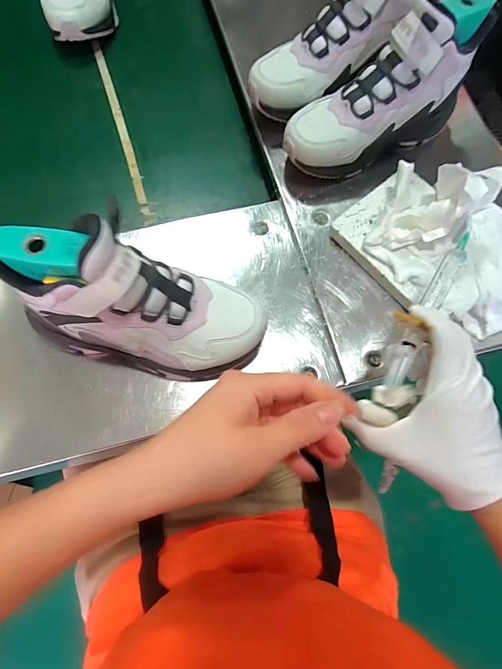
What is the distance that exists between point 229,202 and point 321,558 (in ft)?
1.423

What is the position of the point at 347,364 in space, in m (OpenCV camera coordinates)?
(0.101, 0.033, 0.387)

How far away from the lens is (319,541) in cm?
40.5

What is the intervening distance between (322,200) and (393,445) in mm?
301

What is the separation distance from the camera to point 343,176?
0.454 m

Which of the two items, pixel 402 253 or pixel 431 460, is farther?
pixel 402 253

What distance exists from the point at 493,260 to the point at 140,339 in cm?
37.6

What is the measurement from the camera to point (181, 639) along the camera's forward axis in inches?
8.32

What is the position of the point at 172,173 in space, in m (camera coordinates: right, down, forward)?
(-0.106, -0.214, 0.503)

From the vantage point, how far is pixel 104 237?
0.248 metres

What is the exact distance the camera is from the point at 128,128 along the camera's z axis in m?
0.517

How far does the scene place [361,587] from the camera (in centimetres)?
38.9

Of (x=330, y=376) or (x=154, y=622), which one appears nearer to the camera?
(x=154, y=622)

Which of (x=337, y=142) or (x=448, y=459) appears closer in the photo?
(x=448, y=459)

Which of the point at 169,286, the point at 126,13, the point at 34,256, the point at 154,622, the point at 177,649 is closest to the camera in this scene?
the point at 177,649

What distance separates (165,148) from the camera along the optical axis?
517 mm

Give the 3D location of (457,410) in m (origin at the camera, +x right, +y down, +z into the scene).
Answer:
(0.152, 0.058, 0.275)

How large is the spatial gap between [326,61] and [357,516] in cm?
54.7

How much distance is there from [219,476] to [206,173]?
0.433 metres

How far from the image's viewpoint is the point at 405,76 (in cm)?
39.5

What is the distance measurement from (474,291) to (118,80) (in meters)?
0.555

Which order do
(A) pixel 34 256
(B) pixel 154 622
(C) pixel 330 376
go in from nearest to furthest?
1. (B) pixel 154 622
2. (A) pixel 34 256
3. (C) pixel 330 376

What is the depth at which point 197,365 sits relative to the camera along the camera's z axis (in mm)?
336
